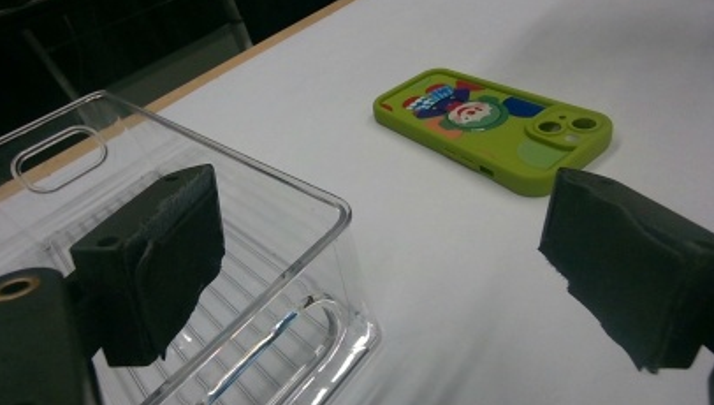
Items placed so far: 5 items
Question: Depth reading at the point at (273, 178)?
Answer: About 144 mm.

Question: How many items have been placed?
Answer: 5 items

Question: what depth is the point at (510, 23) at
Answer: About 387 mm.

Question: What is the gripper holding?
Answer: The gripper is open and isn't holding anything.

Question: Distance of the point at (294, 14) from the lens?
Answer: About 2385 mm.

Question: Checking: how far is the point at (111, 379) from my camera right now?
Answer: About 176 mm.

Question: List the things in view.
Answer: Green phone case, clear plastic bin, white table, gripper fingers

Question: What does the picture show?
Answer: A green phone case with a cartoon design lies on a white table near a clear plastic bin, with two dark gripper fingers in the foreground.

